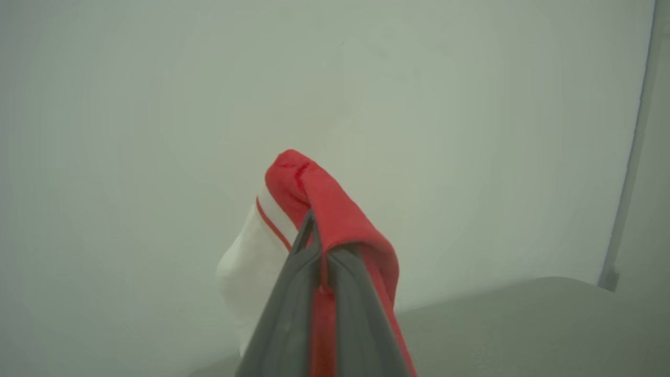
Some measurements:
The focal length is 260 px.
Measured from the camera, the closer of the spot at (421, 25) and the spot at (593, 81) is the spot at (421, 25).
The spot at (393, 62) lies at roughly 43.4 centimetres from the camera.
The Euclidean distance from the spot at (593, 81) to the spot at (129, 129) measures 90.2 centimetres.
